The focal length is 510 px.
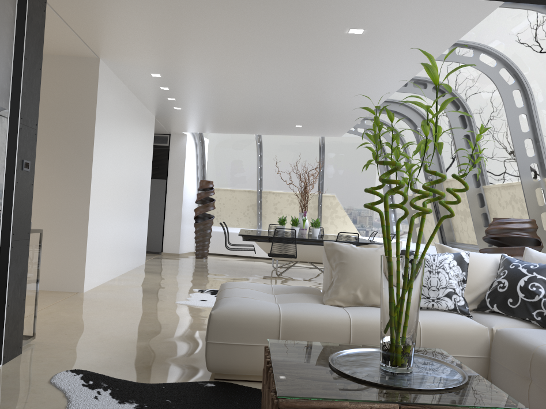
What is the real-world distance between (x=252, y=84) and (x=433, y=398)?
5785mm

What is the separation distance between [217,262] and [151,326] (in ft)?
20.9

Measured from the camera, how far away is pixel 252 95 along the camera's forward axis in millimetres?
7765

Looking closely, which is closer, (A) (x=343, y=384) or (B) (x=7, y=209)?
(A) (x=343, y=384)

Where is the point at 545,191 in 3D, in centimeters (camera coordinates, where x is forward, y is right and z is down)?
(604, 320, -15)

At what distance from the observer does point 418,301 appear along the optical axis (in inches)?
90.8

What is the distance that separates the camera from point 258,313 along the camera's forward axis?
130 inches

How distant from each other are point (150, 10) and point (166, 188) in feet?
25.5

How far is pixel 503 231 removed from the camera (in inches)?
205

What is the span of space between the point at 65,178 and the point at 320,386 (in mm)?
5148

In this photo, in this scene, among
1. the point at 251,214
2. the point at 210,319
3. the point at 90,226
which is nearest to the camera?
the point at 210,319

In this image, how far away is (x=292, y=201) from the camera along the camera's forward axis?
507 inches

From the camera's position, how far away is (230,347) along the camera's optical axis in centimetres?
324

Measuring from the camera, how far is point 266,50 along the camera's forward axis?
563 centimetres

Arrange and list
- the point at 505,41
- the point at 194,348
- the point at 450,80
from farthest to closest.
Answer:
the point at 450,80, the point at 505,41, the point at 194,348

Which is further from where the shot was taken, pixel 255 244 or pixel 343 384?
pixel 255 244

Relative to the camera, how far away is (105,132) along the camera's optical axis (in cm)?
674

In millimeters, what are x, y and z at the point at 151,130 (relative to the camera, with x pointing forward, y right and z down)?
(9876, -2340, -1431)

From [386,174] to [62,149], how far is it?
502 centimetres

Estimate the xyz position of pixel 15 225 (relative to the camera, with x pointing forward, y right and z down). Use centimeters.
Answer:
(338, -171, 14)

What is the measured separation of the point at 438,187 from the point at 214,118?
435cm

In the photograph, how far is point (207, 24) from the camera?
496 cm
